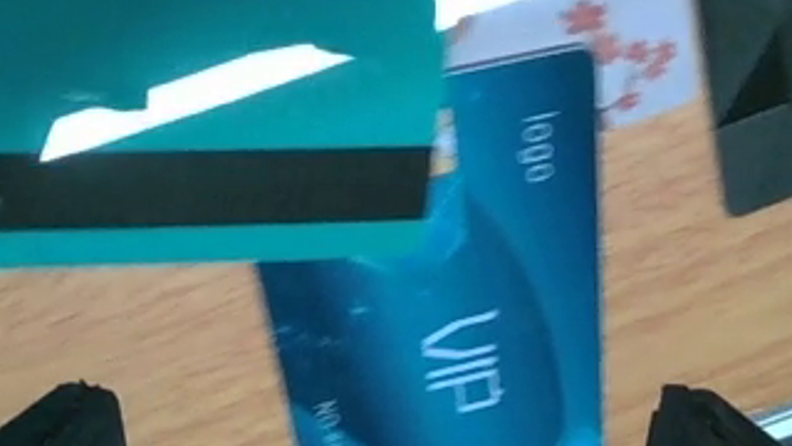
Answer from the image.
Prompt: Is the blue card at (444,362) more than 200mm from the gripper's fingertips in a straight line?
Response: nope

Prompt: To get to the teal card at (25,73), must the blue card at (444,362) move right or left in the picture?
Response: left

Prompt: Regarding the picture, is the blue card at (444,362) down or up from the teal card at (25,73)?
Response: down

